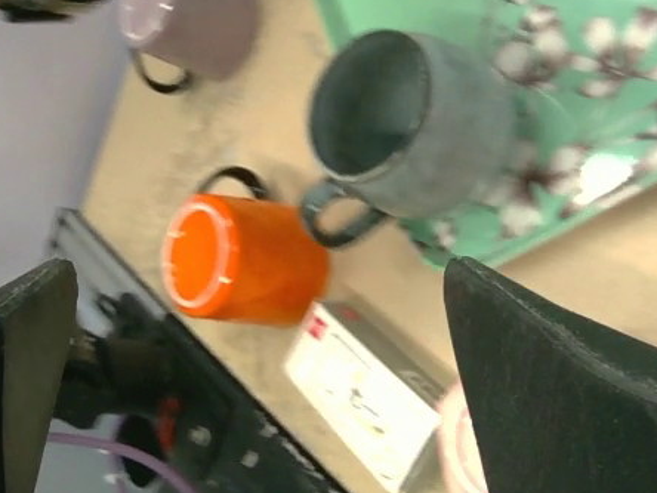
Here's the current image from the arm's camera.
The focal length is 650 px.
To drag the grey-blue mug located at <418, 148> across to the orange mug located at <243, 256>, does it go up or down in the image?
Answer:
down
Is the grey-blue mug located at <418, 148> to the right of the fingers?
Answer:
yes
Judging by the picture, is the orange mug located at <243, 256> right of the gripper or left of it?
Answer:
left
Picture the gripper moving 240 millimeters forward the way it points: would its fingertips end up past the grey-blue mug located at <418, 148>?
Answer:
yes
